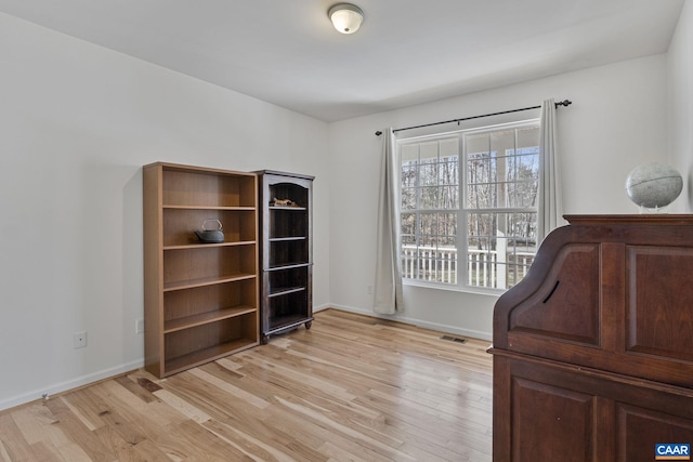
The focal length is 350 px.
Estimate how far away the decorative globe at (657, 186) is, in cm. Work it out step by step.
Edge pixels: (625, 186), (683, 186)
Physical span: about 28.6 cm
Span in the image = 683 - 625 = 58 px
Depth = focal length * physical span / span in the image = 350 * 28.6 / 58 = 172.6 cm
